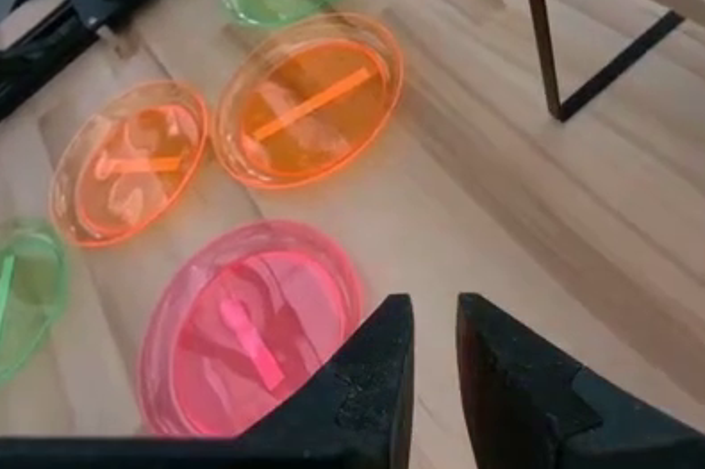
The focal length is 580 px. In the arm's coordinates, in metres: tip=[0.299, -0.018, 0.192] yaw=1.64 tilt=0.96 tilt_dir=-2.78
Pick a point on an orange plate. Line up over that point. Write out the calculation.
Orange plate: at (129, 161)
Going straight down, the gripper lands at: (573, 460)
Offset right in the image ≈ -0.322 m
Offset up in the image ≈ 0.251 m
Image right, in the arm's axes = (cos(yaw), sin(yaw)) = (cos(1.64), sin(1.64)) = (-0.069, 0.998)
Image up, in the arm's axes = (-sin(yaw), cos(yaw)) = (-0.998, -0.069)
Move = offset right × image right + offset up × image up = -0.322 × (-0.069, 0.998) + 0.251 × (-0.998, -0.069) = (-0.228, -0.339) m
Goal = tip + move = (0.299, -0.018) + (-0.228, -0.339) = (0.071, -0.357) m
Length of the move = √((-0.228)² + (-0.339)²) = 0.409 m
Lined up to begin with (within 0.02 m)? 0.409 ≥ 0.02, so no
